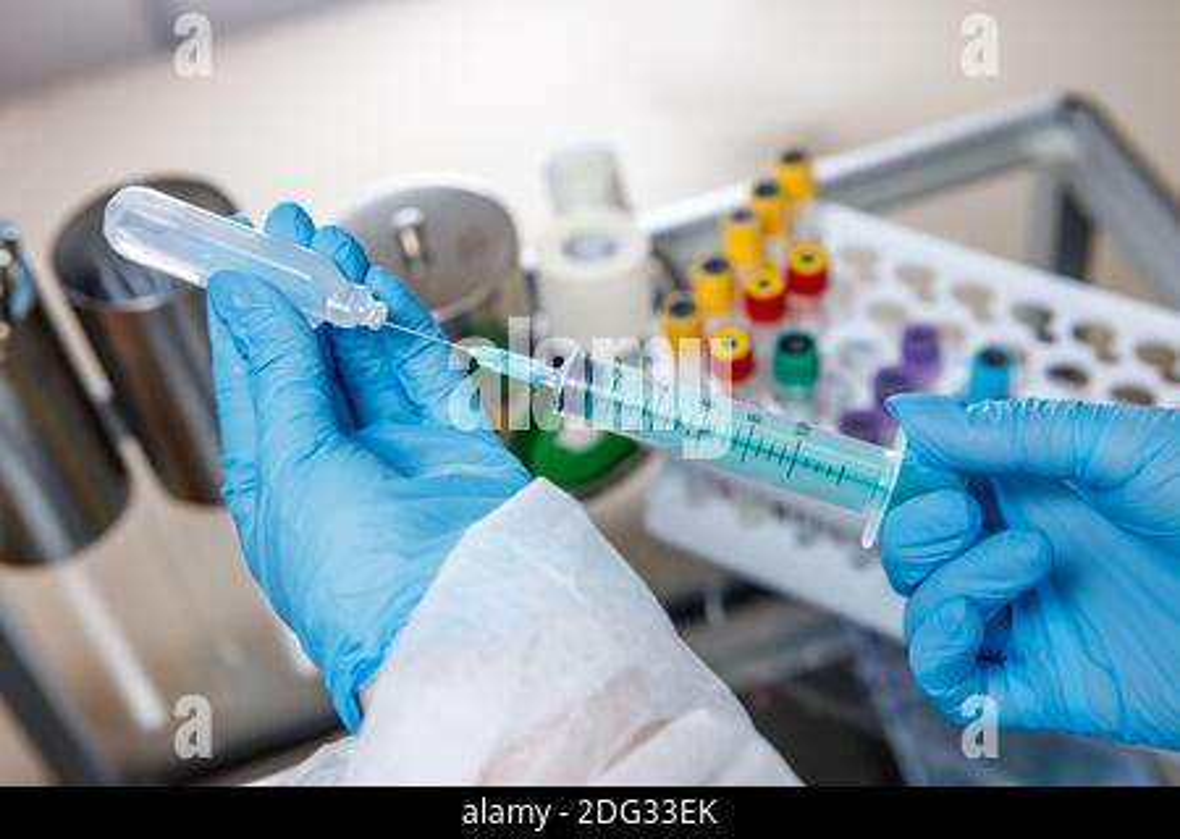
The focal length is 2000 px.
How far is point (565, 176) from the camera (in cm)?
92.7
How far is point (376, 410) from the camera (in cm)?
70.3
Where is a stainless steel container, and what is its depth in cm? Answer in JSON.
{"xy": [150, 344], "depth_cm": 80.4}
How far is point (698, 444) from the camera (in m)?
0.71
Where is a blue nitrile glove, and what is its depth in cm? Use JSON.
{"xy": [347, 457], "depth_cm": 65.2}
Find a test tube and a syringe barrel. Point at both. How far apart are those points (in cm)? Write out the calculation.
Test tube: pixel (795, 373), depth ≈ 80.9 cm
Syringe barrel: pixel (743, 439), depth ≈ 70.3 cm
Difference in the image plane ≈ 3.9 cm
Depth difference = 80.9 − 70.3 = 10.6 cm
Distance = √(difference in the image plane² + depth difference²) = √(3.9² + 10.6²) = 11.3 cm
